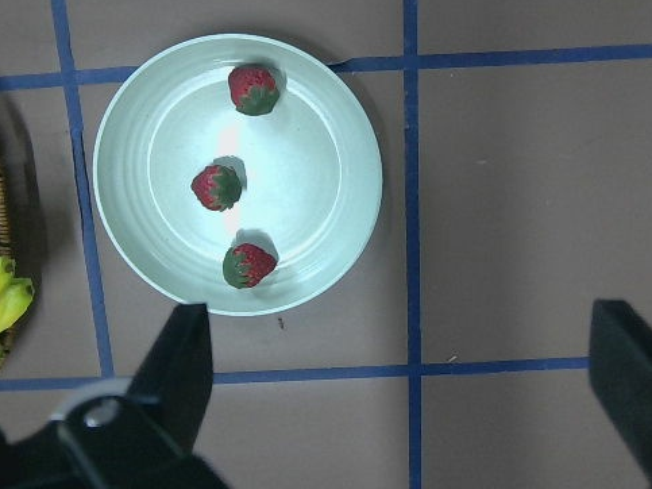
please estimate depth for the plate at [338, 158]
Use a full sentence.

From the lens, the plate at [338, 158] is about 44.4 cm away.

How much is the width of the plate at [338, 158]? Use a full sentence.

Measured across, the plate at [338, 158] comes to 19.7 cm.

